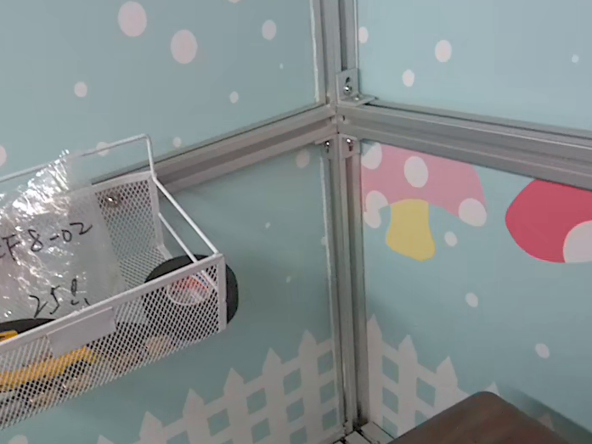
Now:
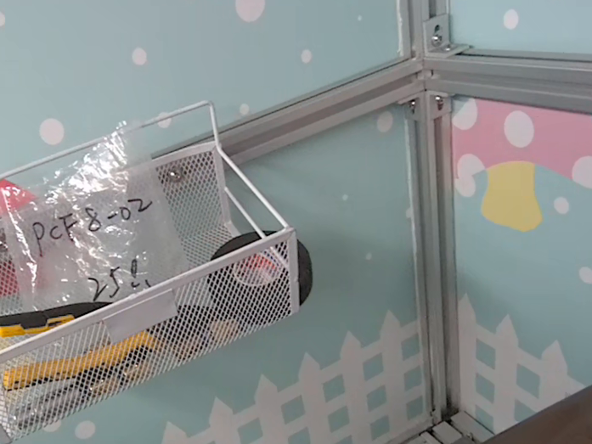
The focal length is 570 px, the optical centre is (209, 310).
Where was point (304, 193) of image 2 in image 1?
[231, 220]
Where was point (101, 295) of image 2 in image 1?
[41, 312]
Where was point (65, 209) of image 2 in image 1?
[8, 230]
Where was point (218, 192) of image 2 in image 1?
[153, 217]
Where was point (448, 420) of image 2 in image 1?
[358, 430]
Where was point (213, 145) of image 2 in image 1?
[149, 174]
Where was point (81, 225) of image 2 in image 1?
[23, 245]
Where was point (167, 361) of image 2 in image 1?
[105, 374]
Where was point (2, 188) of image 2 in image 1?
out of view
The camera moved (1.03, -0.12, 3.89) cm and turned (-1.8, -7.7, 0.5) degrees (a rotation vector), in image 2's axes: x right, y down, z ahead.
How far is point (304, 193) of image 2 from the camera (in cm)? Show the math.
Match in image 1: (231, 220)
Lens distortion: small, but non-square pixels can throw off triangulation
Depth ≈ 59.4 cm
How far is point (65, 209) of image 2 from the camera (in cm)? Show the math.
Match in image 1: (8, 230)
Lens distortion: small, but non-square pixels can throw off triangulation
Depth ≈ 43.9 cm
